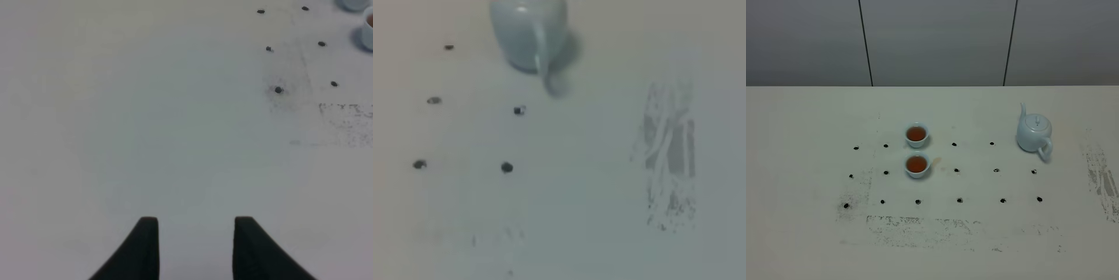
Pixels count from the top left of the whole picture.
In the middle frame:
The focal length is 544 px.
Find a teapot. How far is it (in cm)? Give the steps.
Position in the image: (527, 24)
Edge pixels: (492, 24), (567, 24)
Apparent span = 567 - 492 = 75 px
True span ≈ 6.8 cm
Distance = focal length * true span / apparent span = 544 * 6.8 / 75 = 49.3 cm
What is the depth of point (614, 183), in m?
0.45
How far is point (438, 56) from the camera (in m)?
0.54
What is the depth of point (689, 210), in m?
0.43
